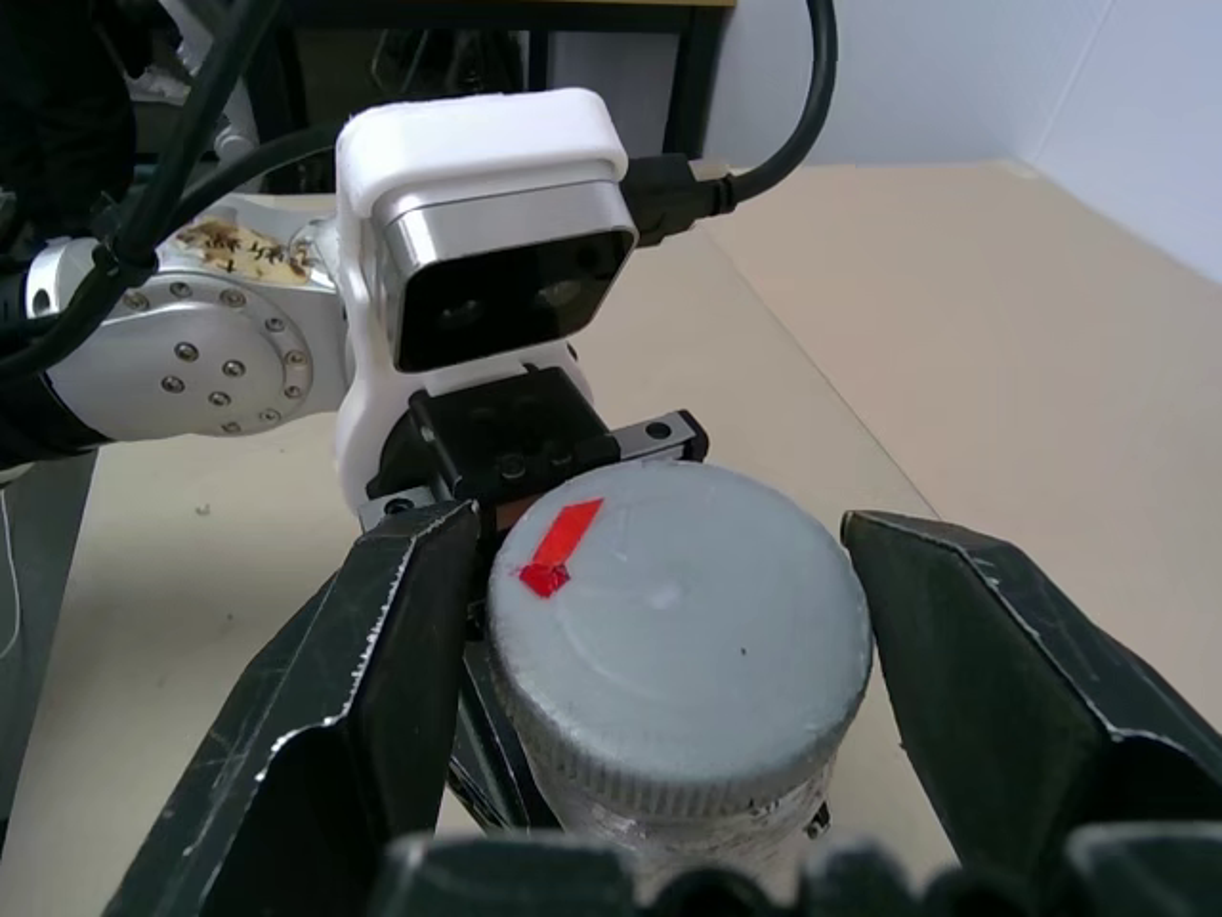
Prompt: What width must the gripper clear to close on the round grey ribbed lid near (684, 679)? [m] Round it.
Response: That'd be about 0.04 metres.

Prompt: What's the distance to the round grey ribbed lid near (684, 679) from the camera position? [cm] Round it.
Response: Looks like 8 centimetres.

